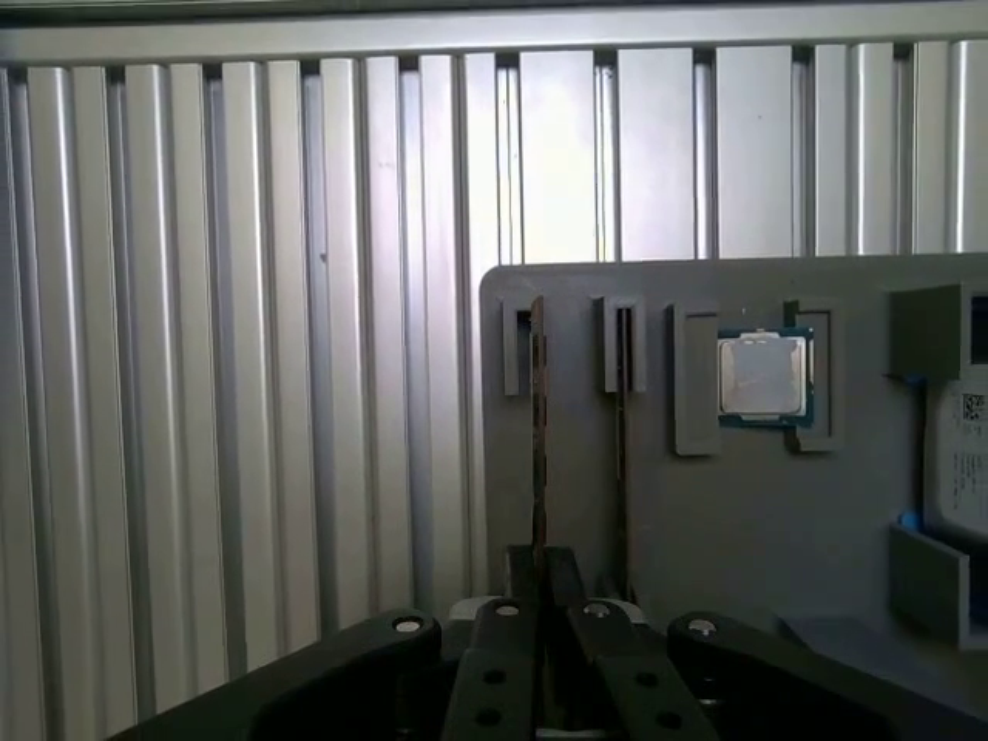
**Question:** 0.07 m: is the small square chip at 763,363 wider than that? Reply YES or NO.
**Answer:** NO

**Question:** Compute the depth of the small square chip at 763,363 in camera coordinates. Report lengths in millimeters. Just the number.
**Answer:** 230

